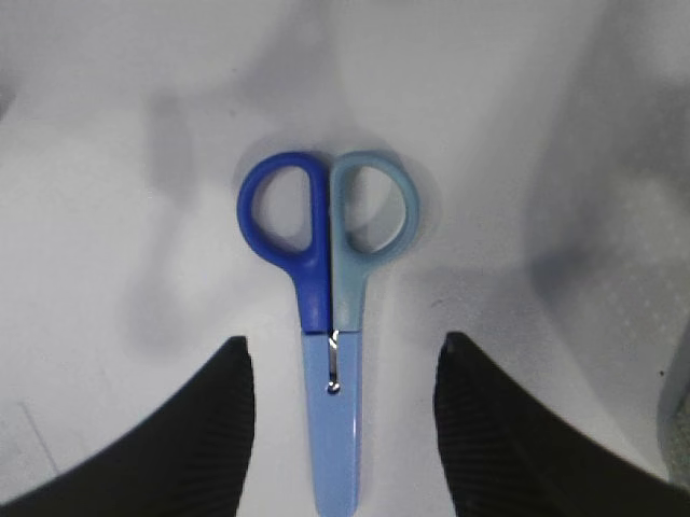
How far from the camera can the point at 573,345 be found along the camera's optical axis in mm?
171

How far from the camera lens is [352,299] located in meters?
0.16

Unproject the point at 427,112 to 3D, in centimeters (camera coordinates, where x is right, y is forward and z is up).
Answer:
(2.3, 15.4, 3.7)

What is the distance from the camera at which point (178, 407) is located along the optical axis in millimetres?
85

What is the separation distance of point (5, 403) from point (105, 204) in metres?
0.07

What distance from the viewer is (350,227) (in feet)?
0.53

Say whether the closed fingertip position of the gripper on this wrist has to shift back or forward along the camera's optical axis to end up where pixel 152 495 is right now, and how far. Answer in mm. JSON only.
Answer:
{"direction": "back", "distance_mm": 58}

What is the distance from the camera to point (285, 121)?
15.4cm

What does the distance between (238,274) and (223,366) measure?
0.07 m

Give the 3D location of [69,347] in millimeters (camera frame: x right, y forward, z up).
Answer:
(-87, 167, -34)

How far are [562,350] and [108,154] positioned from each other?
0.499ft

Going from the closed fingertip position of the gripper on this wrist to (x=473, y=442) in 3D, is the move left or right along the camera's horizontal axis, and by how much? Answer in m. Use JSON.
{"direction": "right", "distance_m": 0.023}

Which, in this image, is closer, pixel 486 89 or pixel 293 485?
pixel 486 89

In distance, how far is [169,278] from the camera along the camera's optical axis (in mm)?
163

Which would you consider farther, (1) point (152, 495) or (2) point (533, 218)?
(2) point (533, 218)

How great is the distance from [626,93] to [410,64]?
6.4 centimetres

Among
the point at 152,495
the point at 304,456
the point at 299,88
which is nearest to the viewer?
the point at 152,495

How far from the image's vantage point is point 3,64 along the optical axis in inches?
5.87

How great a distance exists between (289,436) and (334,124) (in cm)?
10.2

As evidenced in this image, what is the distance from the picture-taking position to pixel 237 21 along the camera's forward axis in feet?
0.49

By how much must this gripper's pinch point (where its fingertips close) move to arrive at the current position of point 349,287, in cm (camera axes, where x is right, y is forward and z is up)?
(0.2, 3.9, 1.1)

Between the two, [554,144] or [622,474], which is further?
[554,144]

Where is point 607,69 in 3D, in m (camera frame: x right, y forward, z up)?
(0.075, 0.153, 0.049)

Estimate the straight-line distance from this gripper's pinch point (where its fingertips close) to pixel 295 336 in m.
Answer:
0.05

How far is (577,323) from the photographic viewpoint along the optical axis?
0.555 feet

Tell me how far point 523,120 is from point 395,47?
43mm

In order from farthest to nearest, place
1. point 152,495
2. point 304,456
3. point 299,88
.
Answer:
point 304,456 → point 299,88 → point 152,495
